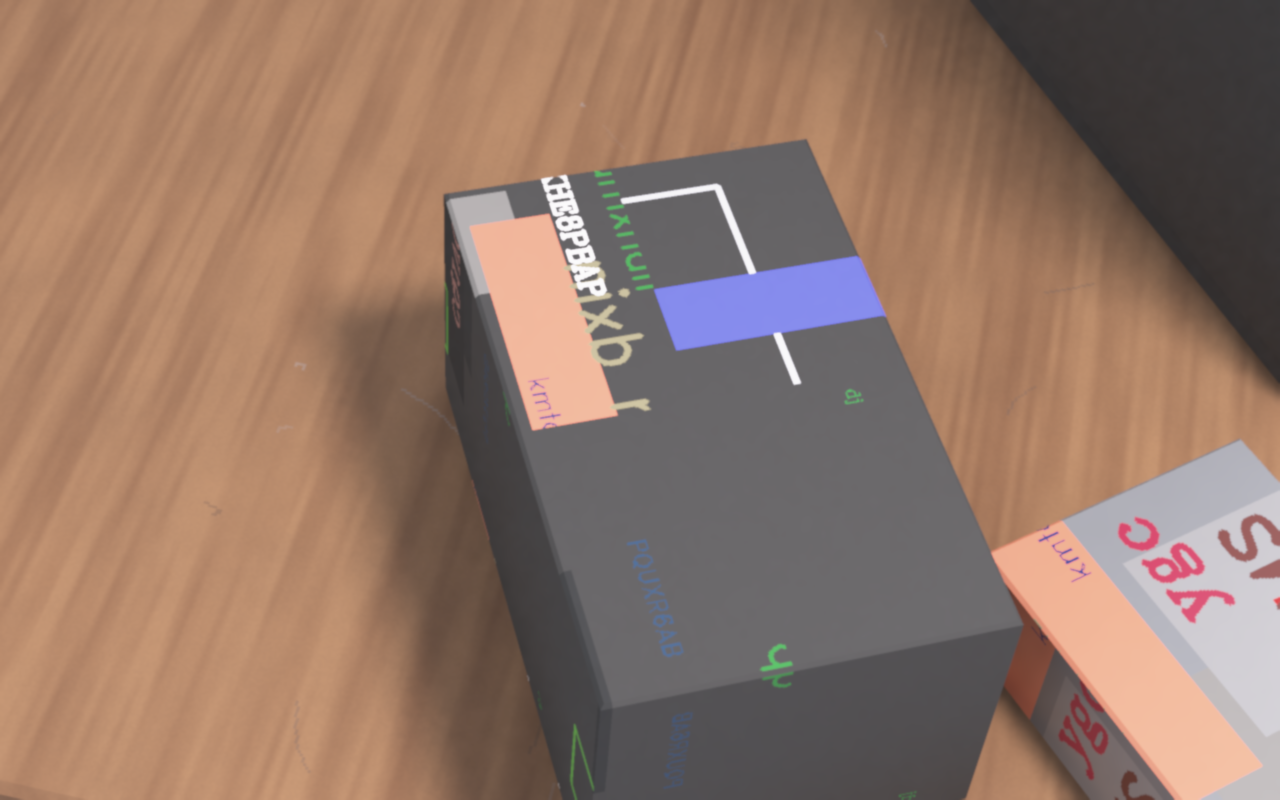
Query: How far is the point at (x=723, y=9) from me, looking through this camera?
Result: 0.617 m
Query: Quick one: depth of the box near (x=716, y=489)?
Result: 0.434 m
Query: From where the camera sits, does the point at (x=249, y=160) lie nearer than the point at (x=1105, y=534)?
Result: no
